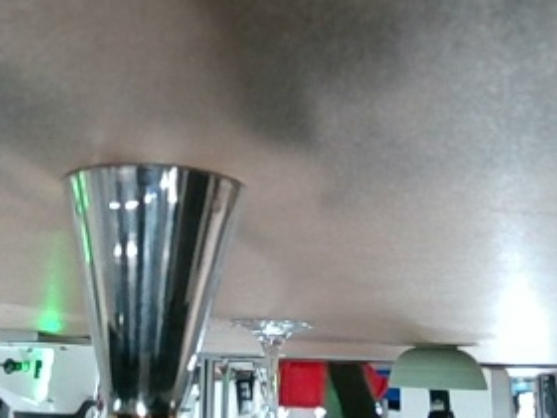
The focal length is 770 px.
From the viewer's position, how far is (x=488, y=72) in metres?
0.104

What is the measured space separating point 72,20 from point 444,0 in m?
0.042

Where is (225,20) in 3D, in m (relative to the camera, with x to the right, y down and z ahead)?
(-0.006, -0.022, 0.087)

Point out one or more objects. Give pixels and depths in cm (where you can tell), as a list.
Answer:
- jigger (152, 283): 16.1 cm
- bowl (436, 367)

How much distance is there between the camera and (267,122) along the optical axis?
12.4cm

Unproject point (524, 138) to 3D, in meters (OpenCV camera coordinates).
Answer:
(0.041, -0.012, 0.132)

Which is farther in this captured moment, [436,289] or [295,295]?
[295,295]

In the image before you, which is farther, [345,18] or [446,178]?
[446,178]

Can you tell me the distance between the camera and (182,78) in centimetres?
10.5

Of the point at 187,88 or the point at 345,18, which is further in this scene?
the point at 187,88

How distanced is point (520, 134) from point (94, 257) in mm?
89

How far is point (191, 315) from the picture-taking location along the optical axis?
168mm

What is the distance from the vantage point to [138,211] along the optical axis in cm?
15.7

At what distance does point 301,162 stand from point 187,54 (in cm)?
5.6

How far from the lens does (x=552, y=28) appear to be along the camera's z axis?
90mm

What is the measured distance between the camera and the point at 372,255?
0.268 meters

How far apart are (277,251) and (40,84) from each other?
16.1 cm

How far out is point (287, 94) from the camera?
0.365 feet
